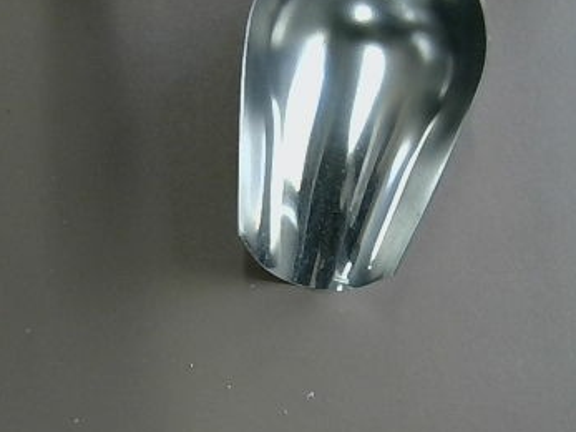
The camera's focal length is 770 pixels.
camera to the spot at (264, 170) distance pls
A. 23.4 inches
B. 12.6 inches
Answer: B
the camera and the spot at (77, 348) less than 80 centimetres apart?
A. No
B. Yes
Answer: B
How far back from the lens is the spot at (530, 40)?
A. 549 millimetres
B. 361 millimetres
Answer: B
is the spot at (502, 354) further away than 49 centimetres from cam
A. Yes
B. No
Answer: B
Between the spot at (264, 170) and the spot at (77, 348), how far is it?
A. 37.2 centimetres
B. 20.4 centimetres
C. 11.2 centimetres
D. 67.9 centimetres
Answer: C
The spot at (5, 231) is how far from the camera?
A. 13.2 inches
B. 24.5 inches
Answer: A
